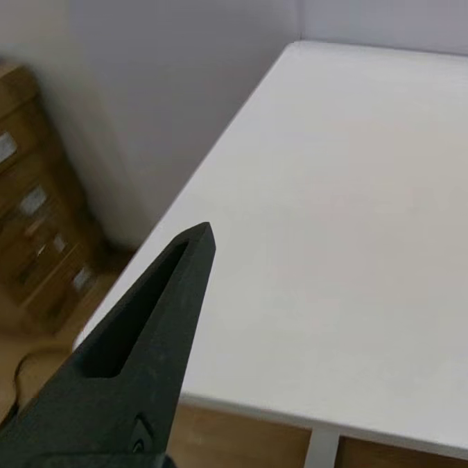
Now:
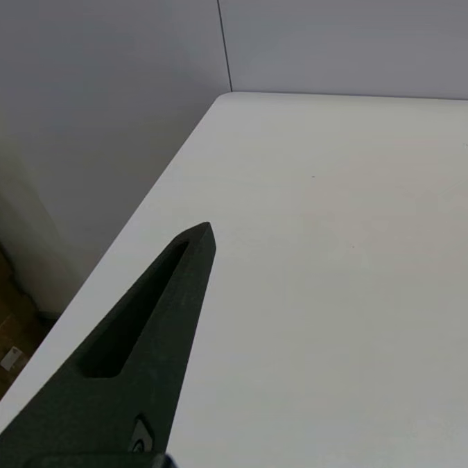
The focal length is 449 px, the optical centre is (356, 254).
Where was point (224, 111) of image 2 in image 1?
[293, 60]
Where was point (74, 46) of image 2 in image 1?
out of view
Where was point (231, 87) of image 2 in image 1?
[302, 34]
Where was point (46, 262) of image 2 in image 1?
[115, 193]
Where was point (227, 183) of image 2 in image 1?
[292, 133]
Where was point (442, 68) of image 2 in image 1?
out of view
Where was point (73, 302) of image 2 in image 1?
[149, 235]
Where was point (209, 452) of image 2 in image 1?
[265, 384]
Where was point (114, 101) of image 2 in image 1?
[187, 42]
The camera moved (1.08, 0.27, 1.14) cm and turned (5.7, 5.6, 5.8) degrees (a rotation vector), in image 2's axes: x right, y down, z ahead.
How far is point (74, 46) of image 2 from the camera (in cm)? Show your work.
Match in image 1: out of view, so can't triangulate
Depth by eye ≈ 59.8 cm
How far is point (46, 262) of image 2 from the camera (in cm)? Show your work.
Match in image 1: (115, 193)
Lens distortion: small
With the camera's turn undone = (115, 193) rotated by (-5.7, -5.6, -5.8) degrees = (54, 264)
Shift in x = 54 − 46 = 8 px, too small to triangulate
Depth by eye ≈ 87.8 cm
